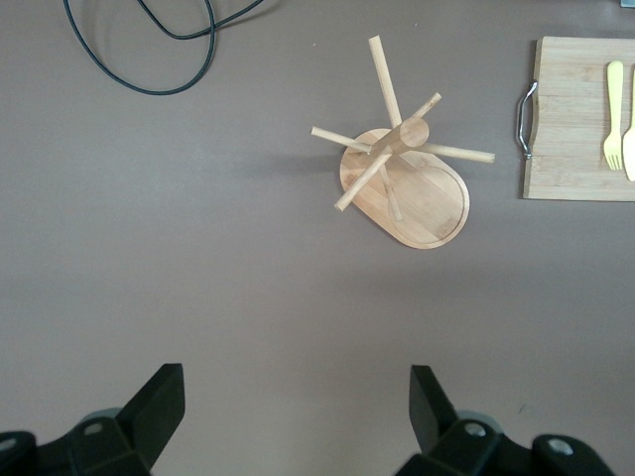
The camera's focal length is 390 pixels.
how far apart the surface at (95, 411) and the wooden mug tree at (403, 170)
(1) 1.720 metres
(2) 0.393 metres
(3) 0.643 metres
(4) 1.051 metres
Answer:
3
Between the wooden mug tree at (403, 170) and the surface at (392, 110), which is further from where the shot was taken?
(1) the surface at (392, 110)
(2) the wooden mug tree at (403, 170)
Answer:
2
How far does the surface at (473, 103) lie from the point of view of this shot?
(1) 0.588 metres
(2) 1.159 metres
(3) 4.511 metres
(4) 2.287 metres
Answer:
1
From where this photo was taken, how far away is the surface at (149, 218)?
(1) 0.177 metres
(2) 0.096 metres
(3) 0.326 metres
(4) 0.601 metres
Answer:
4
